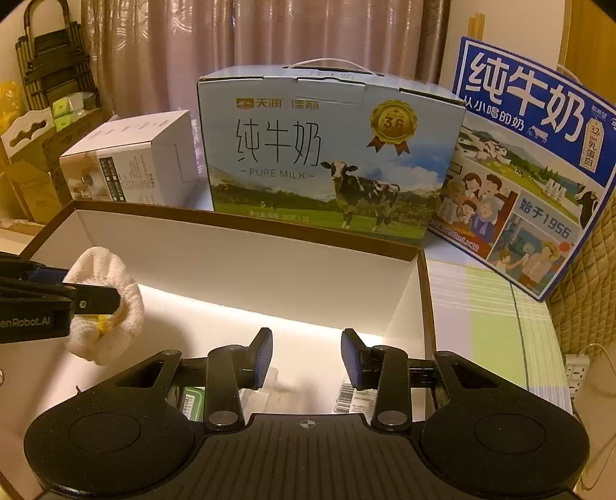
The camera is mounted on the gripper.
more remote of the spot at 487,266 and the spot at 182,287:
spot at 487,266
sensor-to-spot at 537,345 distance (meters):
0.26
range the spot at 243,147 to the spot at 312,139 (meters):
0.08
